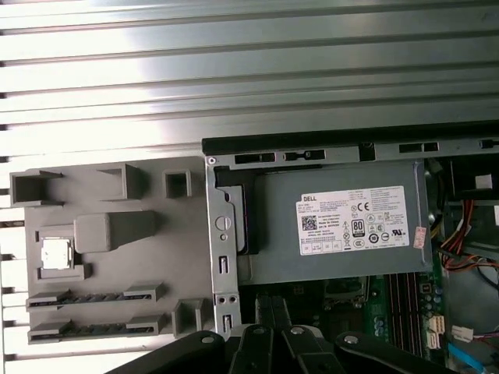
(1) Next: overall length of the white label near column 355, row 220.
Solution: approximately 7.7 cm
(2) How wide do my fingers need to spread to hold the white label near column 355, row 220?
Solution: approximately 4.2 cm
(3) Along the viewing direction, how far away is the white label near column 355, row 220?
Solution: approximately 21.6 cm
